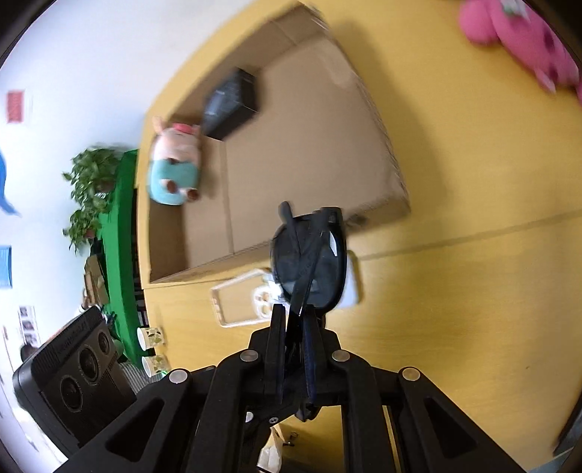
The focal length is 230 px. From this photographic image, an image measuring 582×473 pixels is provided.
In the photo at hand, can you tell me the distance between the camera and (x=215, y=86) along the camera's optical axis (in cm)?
36.7

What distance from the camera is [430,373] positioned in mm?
185

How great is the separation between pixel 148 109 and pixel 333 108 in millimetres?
1003

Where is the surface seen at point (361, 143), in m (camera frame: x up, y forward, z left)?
(0.110, 0.246, -0.082)

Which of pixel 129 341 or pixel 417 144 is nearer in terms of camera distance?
pixel 417 144

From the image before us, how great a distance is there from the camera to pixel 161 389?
0.144 feet

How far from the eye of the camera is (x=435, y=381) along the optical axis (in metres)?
0.179

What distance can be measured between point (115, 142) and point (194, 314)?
3.715ft

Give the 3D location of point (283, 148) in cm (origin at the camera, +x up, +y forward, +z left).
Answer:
(12.7, 31.3, 1.1)

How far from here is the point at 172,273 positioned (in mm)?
435

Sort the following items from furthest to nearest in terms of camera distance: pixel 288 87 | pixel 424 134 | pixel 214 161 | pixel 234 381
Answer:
pixel 214 161 > pixel 288 87 > pixel 424 134 > pixel 234 381

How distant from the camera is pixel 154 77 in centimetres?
63.4

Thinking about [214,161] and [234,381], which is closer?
[234,381]

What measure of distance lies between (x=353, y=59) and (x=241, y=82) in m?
0.186

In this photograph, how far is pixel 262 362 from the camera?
6.9 centimetres

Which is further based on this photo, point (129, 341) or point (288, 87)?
point (129, 341)

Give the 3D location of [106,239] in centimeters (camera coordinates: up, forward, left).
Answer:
(0.4, 117.8, 124.2)

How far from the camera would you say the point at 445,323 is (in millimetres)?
185

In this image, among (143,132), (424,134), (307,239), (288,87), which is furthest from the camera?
(143,132)

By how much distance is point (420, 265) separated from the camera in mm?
207

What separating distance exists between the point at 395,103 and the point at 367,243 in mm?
177

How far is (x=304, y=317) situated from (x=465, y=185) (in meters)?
0.211

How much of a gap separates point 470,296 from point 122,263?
4.361ft
